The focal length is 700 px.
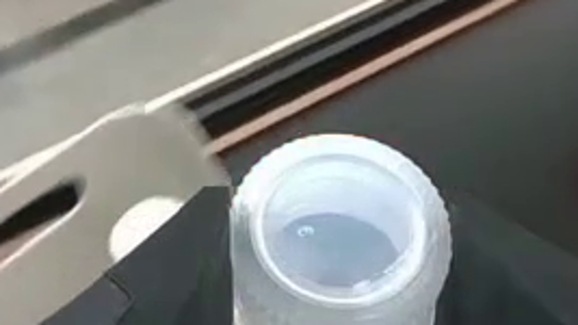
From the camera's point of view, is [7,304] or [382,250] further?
[7,304]

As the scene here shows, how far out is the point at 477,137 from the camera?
35.3 cm

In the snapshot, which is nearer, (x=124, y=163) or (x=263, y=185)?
(x=263, y=185)

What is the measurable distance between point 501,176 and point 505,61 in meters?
0.077

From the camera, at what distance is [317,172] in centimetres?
10.5

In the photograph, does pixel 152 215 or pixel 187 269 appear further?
pixel 152 215

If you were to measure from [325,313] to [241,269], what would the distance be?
0.52 inches

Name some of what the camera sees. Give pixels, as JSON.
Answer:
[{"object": "clear medicine bottle", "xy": [336, 269]}]

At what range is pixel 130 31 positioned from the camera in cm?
163.6

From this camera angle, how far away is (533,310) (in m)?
0.073

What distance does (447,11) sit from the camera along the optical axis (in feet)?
1.313

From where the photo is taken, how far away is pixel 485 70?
1.243 ft

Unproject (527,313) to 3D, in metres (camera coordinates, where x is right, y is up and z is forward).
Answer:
(0.025, -0.015, 0.075)

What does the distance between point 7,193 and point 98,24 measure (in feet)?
4.874

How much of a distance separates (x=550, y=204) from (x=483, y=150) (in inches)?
1.60

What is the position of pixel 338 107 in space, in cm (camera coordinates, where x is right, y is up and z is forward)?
(2.6, 3.0, 37.1)

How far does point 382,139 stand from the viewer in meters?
0.356

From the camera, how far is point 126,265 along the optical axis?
7.9 centimetres
